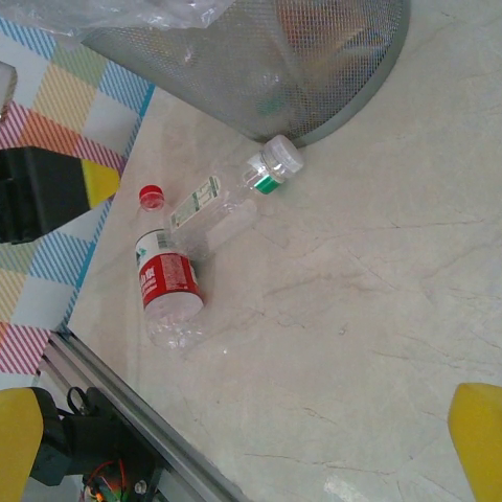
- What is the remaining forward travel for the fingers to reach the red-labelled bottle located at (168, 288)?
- About 11.6 in along the axis.
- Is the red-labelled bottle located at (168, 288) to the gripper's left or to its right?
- Hmm, left.
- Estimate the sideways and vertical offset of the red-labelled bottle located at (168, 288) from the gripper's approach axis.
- Shift 2.9 in left and 5.8 in down.
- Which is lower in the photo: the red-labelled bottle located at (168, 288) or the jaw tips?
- In the photo, the jaw tips appear lower than the red-labelled bottle located at (168, 288).
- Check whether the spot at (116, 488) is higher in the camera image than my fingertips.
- No.
